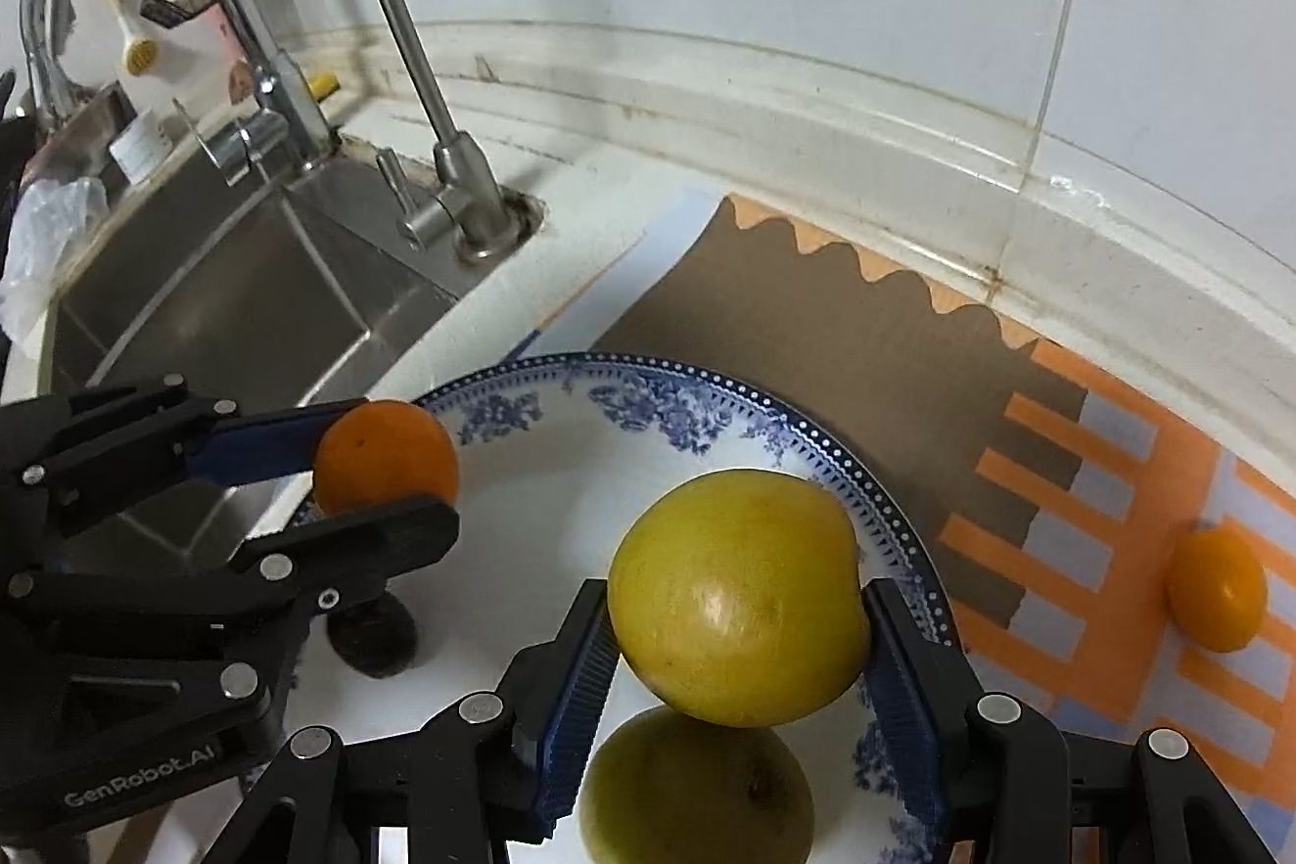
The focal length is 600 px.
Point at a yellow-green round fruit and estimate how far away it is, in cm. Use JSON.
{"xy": [737, 615], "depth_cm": 9.2}
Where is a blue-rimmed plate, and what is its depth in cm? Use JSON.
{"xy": [574, 443], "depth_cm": 17.9}
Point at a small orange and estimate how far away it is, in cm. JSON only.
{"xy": [384, 452], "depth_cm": 12.5}
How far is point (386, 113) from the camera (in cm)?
36.0
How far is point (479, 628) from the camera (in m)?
0.15
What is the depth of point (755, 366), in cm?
19.7
